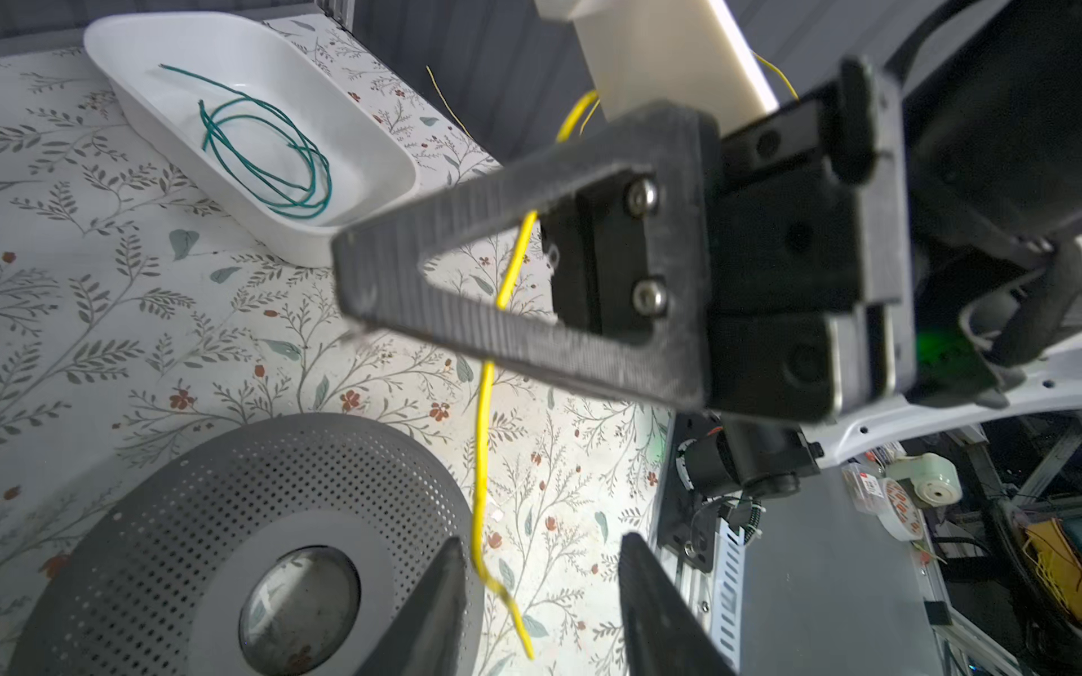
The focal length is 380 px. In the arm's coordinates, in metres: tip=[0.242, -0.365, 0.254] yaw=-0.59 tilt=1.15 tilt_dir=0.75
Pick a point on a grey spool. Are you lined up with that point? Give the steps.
Grey spool: at (313, 480)
Spot straight below the gripper: (386, 610)
Gap right in the picture ≈ -0.064 m
Gap up in the picture ≈ 0.057 m
Picture right, in the arm's axes = (cos(yaw), sin(yaw)) = (cos(-0.59), sin(-0.59)) = (0.831, -0.556)
Picture up, in the arm's axes = (-sin(yaw), cos(yaw)) = (0.556, 0.831)
Move = gap right · picture right + gap up · picture up = -0.064 · (0.831, -0.556) + 0.057 · (0.556, 0.831) = (-0.021, 0.083) m
Target = tip + move = (0.242, -0.365) + (-0.021, 0.083) = (0.221, -0.282) m
Length of the move = √((-0.021)² + 0.083²) = 0.086 m
Lined up (within 0.02 m)? 0.086 ≥ 0.02, so no
